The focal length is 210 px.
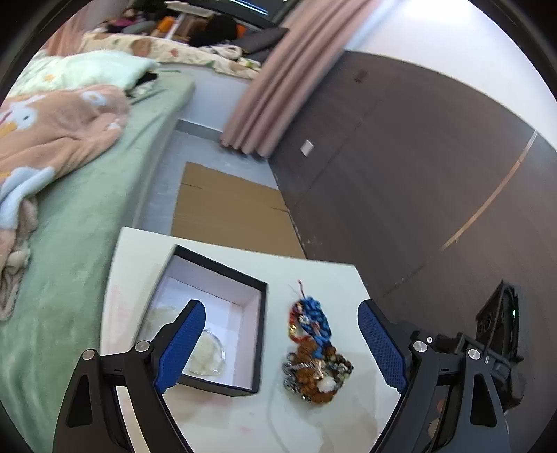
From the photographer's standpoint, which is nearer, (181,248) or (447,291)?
(181,248)

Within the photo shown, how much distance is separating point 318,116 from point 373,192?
0.748m

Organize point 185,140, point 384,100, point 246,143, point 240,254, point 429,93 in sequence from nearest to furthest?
1. point 240,254
2. point 429,93
3. point 384,100
4. point 185,140
5. point 246,143

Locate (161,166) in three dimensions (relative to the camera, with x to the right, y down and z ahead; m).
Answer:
(-0.653, -0.421, 0.996)

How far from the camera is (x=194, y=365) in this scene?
0.170 metres

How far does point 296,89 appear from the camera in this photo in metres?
1.221

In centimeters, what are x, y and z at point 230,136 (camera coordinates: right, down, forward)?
(-34.6, -74.9, 135.4)

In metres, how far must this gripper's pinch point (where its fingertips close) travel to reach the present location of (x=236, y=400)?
0.137

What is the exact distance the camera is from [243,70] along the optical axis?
3.624 ft

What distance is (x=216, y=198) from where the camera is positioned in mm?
1067

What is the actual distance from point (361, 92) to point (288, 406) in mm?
1340

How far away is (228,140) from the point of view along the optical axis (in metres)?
1.375

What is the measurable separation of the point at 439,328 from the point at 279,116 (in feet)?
5.081

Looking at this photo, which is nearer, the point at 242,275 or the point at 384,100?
the point at 242,275

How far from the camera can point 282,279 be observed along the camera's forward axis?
31.9 centimetres

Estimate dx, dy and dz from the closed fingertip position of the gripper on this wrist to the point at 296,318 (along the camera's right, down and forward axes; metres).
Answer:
(0.022, 0.067, 0.145)

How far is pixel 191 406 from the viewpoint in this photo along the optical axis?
143 millimetres

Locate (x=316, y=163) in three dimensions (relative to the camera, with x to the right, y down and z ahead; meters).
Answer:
(0.211, -0.456, 1.175)

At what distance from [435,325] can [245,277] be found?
0.655 m

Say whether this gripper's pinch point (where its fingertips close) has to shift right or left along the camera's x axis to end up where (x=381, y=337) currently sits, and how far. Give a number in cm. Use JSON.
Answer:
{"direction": "right", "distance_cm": 4.5}

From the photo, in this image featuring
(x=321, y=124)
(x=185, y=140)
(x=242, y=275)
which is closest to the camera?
(x=242, y=275)

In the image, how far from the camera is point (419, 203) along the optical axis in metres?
0.647

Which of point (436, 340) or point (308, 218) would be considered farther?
point (308, 218)

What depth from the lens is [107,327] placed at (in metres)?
0.143

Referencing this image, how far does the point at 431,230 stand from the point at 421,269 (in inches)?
5.42

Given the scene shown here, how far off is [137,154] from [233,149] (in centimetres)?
134.1

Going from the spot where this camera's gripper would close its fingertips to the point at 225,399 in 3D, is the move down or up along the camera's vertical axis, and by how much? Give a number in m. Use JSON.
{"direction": "down", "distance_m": 0.119}
